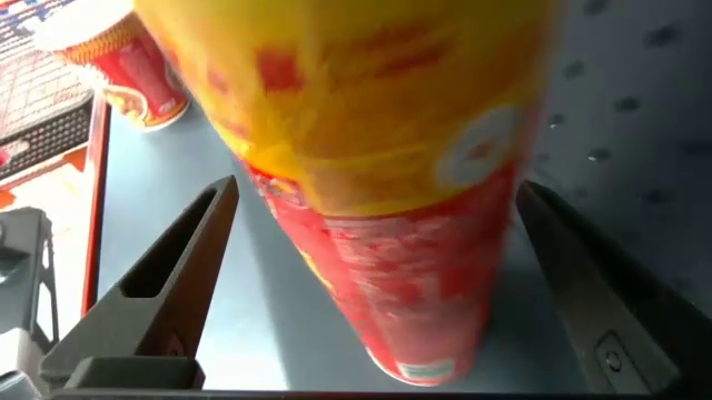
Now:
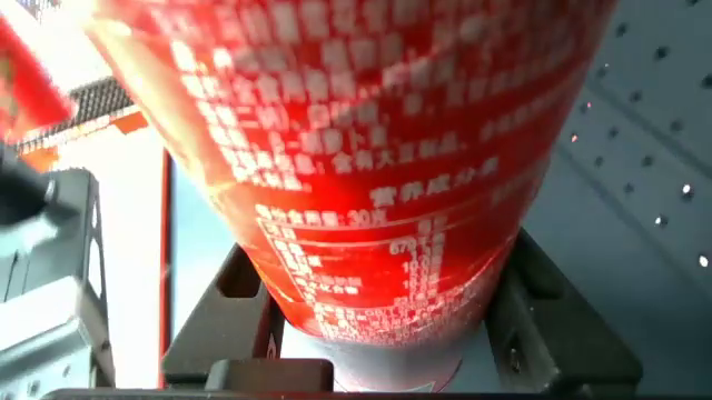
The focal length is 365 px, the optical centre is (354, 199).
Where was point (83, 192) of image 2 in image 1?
[33, 233]
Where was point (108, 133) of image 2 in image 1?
[62, 172]
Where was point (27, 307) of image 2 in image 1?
out of view
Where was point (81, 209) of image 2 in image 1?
[31, 251]
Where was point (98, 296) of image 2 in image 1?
[48, 341]
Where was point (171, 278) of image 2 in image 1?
hidden
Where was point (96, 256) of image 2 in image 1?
[46, 299]
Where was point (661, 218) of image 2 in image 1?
hidden
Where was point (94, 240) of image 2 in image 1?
[42, 283]
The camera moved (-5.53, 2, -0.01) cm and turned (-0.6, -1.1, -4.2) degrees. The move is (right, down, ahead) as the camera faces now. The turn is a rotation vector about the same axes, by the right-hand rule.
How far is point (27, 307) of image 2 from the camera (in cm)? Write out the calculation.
Match in image 1: out of view, so can't triangulate
Estimated depth ≈ 39.8 cm
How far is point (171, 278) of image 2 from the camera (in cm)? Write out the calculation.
Match in image 1: hidden, so can't triangulate
Estimated depth ≈ 25.5 cm
